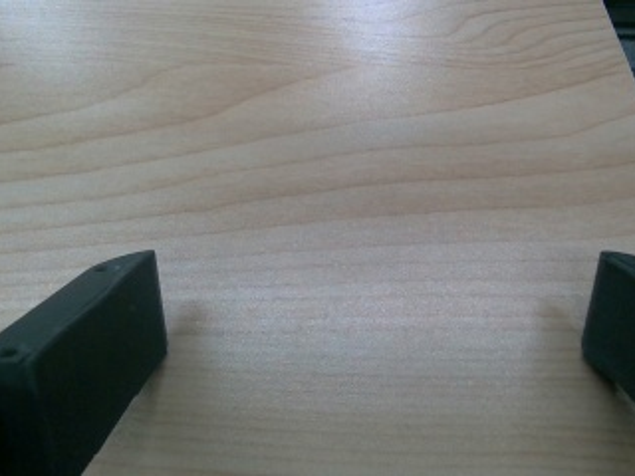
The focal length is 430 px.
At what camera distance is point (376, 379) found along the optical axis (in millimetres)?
93

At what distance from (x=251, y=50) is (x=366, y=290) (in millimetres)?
89

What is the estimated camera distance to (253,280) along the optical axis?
10.4 centimetres

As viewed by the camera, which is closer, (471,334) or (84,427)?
(84,427)

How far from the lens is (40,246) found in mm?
111

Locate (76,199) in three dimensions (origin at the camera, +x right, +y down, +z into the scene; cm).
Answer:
(-6.4, -1.0, 11.7)

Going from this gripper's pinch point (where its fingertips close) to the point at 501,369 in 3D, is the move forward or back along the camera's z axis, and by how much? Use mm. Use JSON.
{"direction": "back", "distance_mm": 19}

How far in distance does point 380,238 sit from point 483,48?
0.078 m

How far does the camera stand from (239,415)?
0.298 ft

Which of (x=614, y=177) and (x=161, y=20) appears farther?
(x=161, y=20)

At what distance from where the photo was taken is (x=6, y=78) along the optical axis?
138 mm

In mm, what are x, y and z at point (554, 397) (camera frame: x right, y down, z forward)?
(51, 34, 89)

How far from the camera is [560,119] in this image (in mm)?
123

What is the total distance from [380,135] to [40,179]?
94mm

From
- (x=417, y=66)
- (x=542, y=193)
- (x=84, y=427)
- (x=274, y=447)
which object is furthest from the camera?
(x=417, y=66)

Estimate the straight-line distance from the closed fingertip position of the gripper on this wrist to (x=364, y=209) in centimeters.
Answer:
1.4

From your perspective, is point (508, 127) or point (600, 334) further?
point (508, 127)

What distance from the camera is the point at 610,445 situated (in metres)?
0.085

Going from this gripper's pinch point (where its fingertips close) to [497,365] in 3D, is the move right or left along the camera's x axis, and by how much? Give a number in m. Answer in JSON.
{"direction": "right", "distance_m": 0.026}

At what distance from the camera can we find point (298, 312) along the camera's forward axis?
0.100m

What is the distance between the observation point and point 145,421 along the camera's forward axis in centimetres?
9.1

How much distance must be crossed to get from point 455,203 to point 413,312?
3.2cm

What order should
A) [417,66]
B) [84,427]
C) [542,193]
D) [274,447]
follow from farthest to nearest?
[417,66]
[542,193]
[274,447]
[84,427]

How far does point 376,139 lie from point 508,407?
0.076m

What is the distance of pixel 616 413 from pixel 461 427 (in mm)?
33

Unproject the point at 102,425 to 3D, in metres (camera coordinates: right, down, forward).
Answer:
(-0.032, 0.028, 0.066)

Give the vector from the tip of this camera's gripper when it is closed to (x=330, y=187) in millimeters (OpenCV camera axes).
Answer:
(-10, -20, 4)
